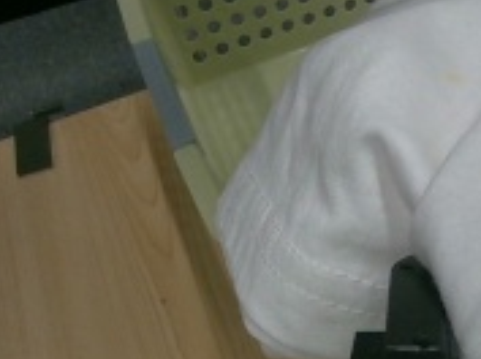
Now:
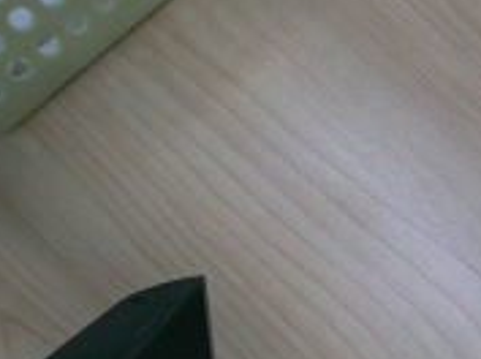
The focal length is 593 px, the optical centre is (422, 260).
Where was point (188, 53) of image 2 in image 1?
hidden
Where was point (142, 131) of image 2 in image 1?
out of view
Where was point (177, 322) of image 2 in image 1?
on the gripper
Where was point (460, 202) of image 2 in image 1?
out of view
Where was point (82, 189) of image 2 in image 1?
out of view
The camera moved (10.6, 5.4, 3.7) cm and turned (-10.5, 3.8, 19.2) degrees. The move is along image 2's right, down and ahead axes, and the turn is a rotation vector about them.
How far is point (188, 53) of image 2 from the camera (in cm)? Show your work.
Same point in image 1: hidden, so can't triangulate
Estimated depth ≈ 26.5 cm
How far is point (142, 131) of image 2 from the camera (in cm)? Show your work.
Same point in image 1: out of view, so can't triangulate
Estimated depth ≈ 25.3 cm
